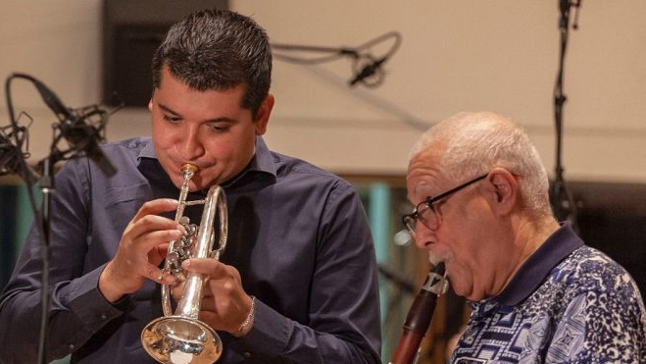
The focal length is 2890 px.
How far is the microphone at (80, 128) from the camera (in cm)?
332.6
